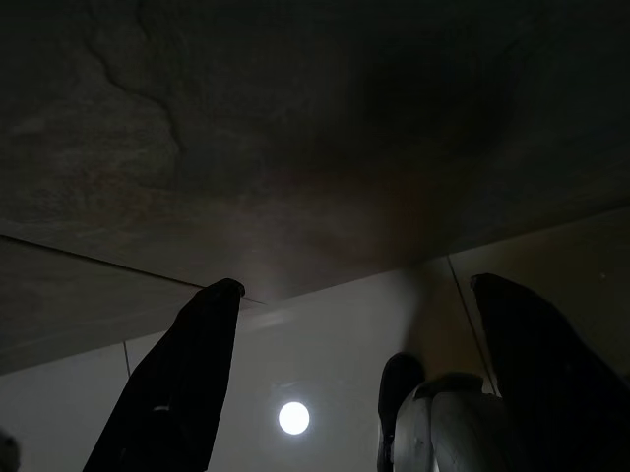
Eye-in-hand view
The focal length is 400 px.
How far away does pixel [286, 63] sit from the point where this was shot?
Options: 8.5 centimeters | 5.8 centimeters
8.5 centimeters
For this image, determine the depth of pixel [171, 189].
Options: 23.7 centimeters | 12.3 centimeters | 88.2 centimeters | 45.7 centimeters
12.3 centimeters
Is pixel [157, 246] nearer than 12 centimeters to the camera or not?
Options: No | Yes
No
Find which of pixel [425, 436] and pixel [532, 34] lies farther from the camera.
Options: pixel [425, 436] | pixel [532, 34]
pixel [425, 436]
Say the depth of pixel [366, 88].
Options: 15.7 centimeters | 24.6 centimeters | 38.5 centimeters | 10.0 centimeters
10.0 centimeters
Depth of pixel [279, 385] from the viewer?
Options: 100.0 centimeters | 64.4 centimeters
64.4 centimeters
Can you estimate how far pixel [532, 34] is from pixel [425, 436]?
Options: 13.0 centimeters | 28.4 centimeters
28.4 centimeters
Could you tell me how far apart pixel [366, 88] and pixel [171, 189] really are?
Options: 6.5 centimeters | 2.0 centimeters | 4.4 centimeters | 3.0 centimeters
6.5 centimeters
